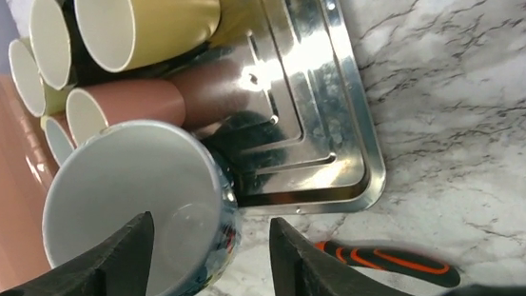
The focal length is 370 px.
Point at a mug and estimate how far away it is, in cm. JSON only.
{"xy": [165, 189], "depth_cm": 21.4}
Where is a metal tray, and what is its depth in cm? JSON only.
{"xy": [292, 129], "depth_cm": 32.8}
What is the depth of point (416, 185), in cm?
27.3
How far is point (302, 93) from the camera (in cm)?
30.8
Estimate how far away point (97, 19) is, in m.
0.31
